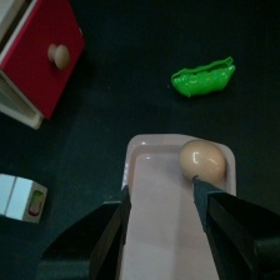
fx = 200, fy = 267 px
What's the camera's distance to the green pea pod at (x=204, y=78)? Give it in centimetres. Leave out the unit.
28.8
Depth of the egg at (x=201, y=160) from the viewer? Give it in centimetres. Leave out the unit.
24.2
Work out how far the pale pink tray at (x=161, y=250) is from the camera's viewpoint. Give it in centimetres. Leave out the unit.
25.0
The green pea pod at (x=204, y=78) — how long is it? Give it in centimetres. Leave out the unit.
8.9
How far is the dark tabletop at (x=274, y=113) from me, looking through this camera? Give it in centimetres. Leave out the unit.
29.7
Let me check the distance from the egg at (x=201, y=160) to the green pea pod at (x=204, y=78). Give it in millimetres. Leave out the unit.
104
